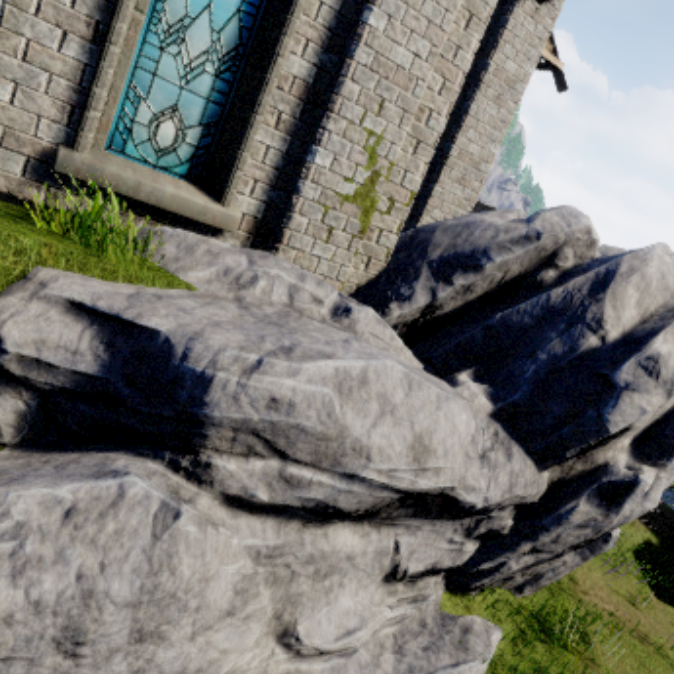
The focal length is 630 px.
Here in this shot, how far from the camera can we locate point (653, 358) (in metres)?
6.82

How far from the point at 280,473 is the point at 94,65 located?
13.1ft

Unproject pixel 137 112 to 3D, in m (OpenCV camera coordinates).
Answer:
(-1.87, -2.15, 6.33)

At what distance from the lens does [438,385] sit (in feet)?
20.2

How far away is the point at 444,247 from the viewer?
779cm

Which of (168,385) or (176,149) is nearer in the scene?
(168,385)

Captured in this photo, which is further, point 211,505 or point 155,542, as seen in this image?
point 211,505

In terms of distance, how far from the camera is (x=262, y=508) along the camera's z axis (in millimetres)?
5043

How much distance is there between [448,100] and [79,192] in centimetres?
418

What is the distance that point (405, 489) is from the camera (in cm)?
537

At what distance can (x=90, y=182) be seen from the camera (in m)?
5.77

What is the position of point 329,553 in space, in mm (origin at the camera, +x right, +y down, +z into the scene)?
(-38, 1969, 5660)

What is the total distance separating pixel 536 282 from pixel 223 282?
13.4ft

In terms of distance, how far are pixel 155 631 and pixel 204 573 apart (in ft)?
1.51

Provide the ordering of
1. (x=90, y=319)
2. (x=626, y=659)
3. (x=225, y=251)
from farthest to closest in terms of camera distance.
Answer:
(x=626, y=659)
(x=225, y=251)
(x=90, y=319)

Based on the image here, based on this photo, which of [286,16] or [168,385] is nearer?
[168,385]

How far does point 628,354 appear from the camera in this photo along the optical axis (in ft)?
23.0

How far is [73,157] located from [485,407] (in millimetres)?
4878

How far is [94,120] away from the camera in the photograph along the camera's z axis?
5956 mm

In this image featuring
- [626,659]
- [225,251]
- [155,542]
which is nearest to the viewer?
[155,542]

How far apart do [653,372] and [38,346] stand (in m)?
6.12

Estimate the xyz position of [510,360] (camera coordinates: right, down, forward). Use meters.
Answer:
(2.18, 0.30, 7.50)

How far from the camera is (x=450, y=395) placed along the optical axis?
594cm
